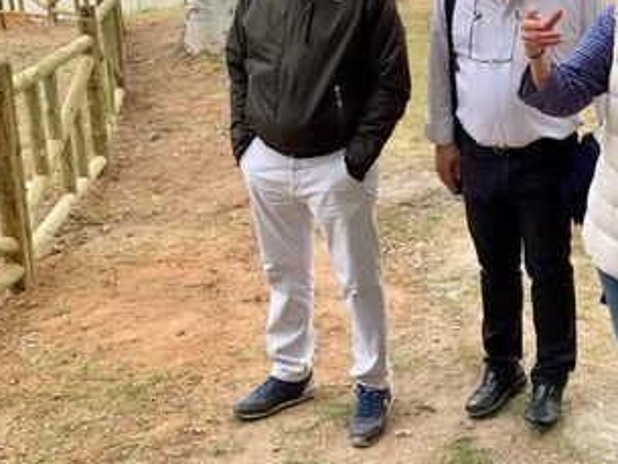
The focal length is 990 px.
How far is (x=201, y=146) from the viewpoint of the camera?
802cm

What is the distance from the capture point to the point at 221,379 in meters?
4.15

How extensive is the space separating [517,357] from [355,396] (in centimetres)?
66

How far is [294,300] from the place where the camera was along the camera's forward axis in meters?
3.75

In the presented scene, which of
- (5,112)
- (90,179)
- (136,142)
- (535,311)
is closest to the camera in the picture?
(535,311)

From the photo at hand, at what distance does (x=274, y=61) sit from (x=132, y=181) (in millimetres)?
4087

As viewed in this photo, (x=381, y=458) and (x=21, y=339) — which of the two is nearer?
(x=381, y=458)

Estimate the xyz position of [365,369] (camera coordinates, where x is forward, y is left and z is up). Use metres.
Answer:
(3.59, -0.21, -0.49)

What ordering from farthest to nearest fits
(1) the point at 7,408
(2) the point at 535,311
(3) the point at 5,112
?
1. (3) the point at 5,112
2. (1) the point at 7,408
3. (2) the point at 535,311

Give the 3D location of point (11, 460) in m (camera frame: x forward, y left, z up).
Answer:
(3.71, 1.04, -0.80)

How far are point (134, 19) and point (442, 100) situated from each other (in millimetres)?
13698

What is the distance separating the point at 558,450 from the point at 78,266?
317 centimetres

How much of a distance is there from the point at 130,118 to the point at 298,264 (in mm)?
5912

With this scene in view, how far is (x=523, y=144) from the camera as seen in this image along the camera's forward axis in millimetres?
3129

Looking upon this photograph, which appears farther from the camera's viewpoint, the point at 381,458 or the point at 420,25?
the point at 420,25

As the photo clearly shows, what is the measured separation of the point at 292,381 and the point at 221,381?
0.39m

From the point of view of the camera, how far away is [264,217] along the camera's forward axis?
3620 millimetres

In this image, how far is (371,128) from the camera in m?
3.33

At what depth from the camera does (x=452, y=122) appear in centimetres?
336

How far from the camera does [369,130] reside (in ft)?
10.9

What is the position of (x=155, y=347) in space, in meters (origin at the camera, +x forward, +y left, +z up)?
(4.51, 0.67, -0.50)

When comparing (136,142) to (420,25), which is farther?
(420,25)

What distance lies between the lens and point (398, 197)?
6.13 metres
